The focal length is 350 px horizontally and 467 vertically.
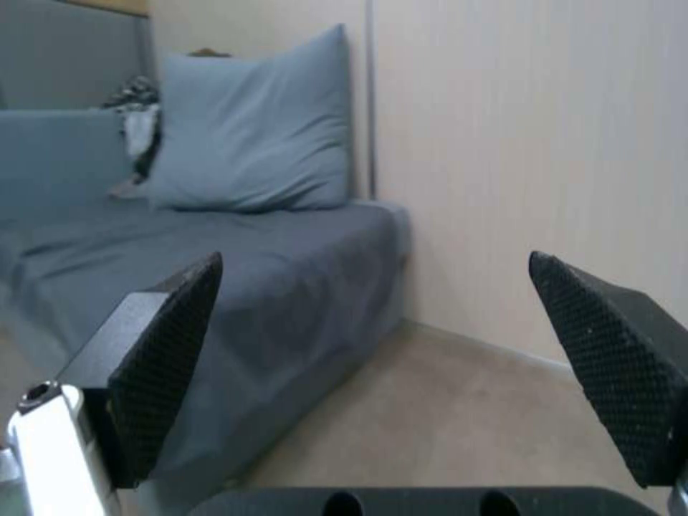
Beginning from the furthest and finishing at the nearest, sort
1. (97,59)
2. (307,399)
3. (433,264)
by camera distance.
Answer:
1. (97,59)
2. (433,264)
3. (307,399)

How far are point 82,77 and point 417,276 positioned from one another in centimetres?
151.4

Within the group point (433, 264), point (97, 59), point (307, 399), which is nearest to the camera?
point (307, 399)

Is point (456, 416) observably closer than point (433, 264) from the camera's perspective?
Yes

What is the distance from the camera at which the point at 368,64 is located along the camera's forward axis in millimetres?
1056

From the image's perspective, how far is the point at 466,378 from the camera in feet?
2.882

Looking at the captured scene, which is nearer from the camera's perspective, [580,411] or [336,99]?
[580,411]

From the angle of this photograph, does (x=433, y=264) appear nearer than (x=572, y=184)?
No

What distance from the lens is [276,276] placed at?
0.644 meters

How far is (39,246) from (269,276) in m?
0.538

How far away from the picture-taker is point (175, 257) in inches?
27.26

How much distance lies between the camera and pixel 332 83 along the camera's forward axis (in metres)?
1.056

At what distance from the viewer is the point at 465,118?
926 mm

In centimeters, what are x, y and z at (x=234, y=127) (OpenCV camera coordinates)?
(-33.7, -30.1, 106.2)

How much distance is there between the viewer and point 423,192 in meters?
1.036

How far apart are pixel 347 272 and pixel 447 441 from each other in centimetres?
33.8

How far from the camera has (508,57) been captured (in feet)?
2.760

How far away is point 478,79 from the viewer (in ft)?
2.915

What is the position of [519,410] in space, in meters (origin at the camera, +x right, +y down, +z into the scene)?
(0.390, 0.254, 0.775)

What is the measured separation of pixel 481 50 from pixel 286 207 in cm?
60.3

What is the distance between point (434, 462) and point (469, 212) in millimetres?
521

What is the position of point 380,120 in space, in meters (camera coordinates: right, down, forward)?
(0.109, -0.317, 1.070)

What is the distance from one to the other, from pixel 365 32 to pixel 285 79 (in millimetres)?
264
